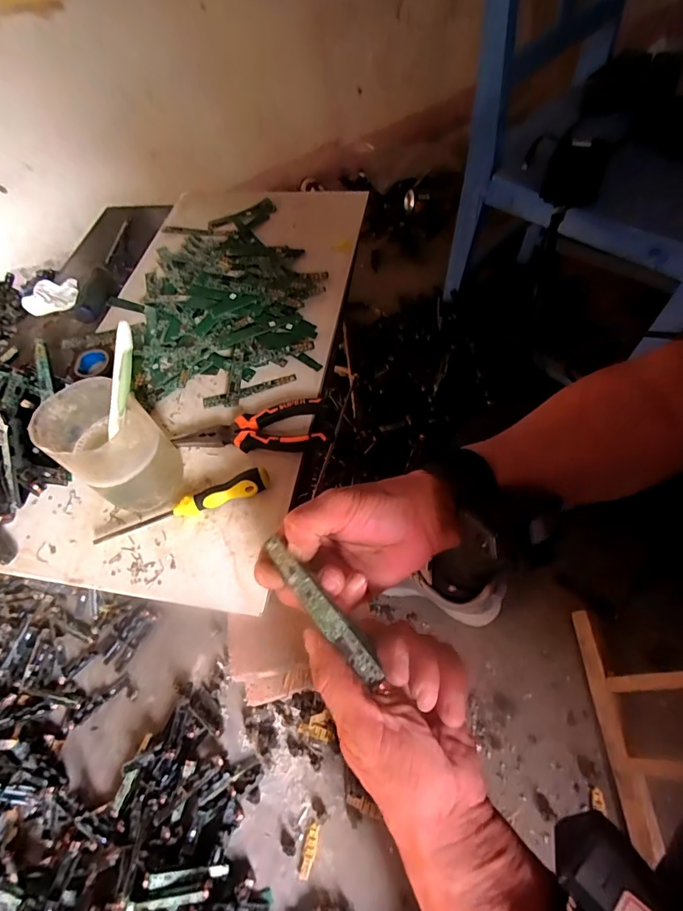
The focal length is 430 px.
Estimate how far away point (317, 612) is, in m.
0.24
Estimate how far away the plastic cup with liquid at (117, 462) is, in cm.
37.5
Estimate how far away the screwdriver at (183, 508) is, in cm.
39.0
